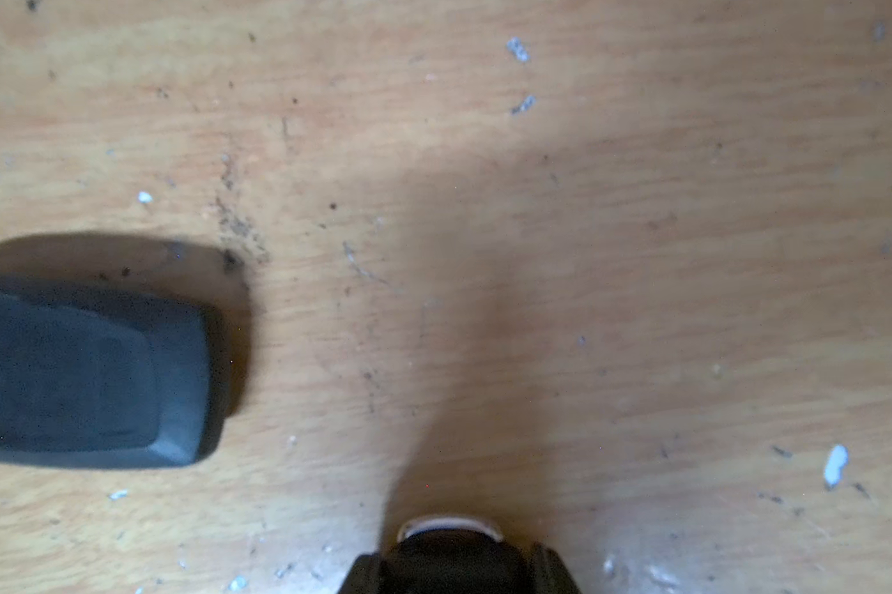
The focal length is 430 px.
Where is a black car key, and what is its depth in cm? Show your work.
Pixel: (66, 374)
Endpoints: (62, 466), (80, 284)
Span in the image = √((80 - 62)² + (466 - 284)²) = 183 px
True span ≈ 3.6 cm
Distance from the camera = focal length × true span / span in the image = 430 × 3.6 / 183 = 8.5 cm
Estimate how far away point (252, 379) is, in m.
0.102
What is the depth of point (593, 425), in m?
0.095
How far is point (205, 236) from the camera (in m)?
0.102
